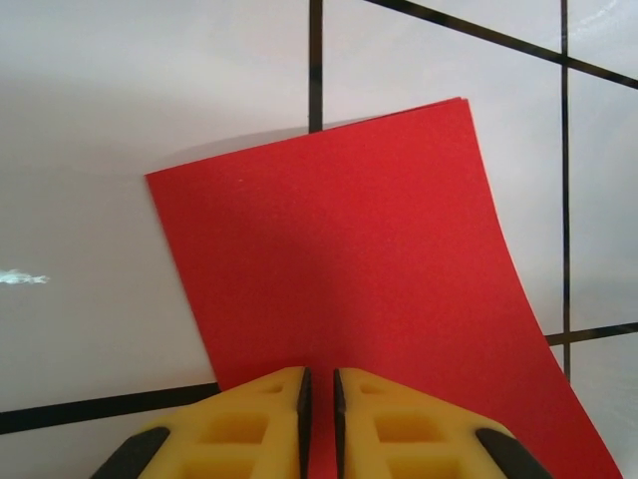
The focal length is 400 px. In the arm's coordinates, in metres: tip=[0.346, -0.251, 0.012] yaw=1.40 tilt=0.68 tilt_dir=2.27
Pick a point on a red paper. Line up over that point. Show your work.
Red paper: pixel (344, 246)
Where the gripper would land: (317, 382)
Error right in the picture ≈ 0.008 m
Error up in the picture ≈ 0.033 m
Picture right, in the arm's axes = (cos(yaw), sin(yaw)) = (cos(1.40), sin(1.40)) = (0.170, 0.985)
Picture up, in the arm's axes = (-sin(yaw), cos(yaw)) = (-0.985, 0.170)
Move = error right · picture right + error up · picture up = 0.008 · (0.170, 0.985) + 0.033 · (-0.985, 0.170) = (-0.031, 0.013) m
Goal = tip + move = (0.346, -0.251) + (-0.031, 0.013) = (0.315, -0.238) m
Distance to move = √((-0.031)² + 0.013²) = 0.034 m
Lined up before moving (within 0.02 m)? 0.034 ≥ 0.02, so no
